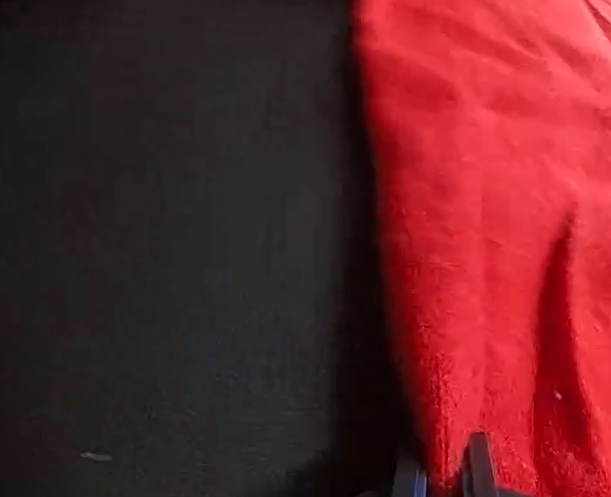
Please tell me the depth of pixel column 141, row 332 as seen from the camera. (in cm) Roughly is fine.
13 cm from the camera.
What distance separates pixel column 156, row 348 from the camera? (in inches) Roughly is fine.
About 5 in.
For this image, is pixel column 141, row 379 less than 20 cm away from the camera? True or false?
True
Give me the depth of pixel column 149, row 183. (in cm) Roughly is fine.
The camera is 15 cm from pixel column 149, row 183.
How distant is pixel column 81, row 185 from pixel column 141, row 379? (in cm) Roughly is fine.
Around 6 cm, point to point.
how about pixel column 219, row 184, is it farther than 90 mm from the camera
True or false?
True
